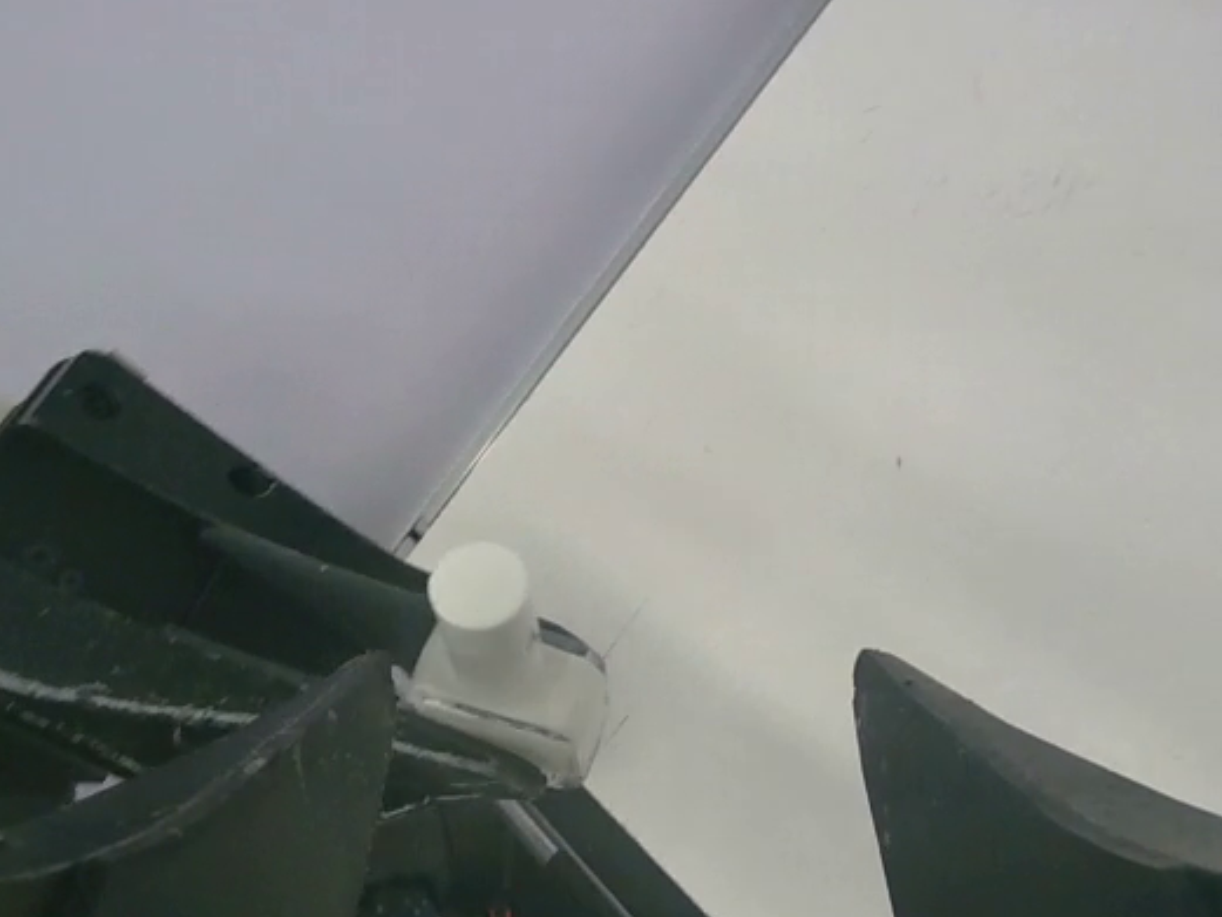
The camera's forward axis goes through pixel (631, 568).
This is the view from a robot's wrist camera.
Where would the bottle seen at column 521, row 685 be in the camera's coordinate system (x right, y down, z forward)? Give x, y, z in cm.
(-2.0, 2.2, 16.7)
